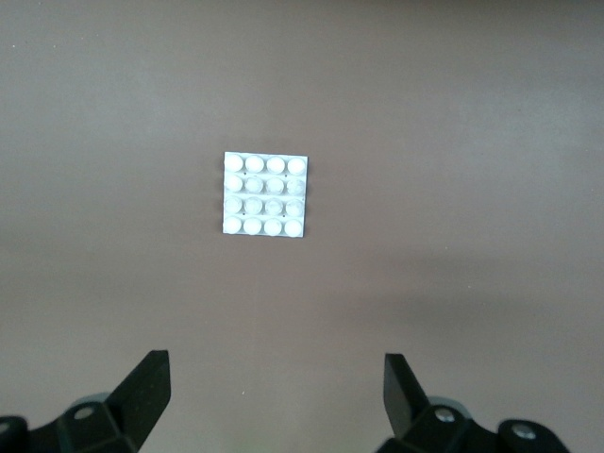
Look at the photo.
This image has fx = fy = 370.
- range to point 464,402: 0.63 meters
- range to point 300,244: 0.59 meters
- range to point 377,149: 0.56 meters
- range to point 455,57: 0.54 meters
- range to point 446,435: 0.10 meters
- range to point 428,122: 0.56 meters
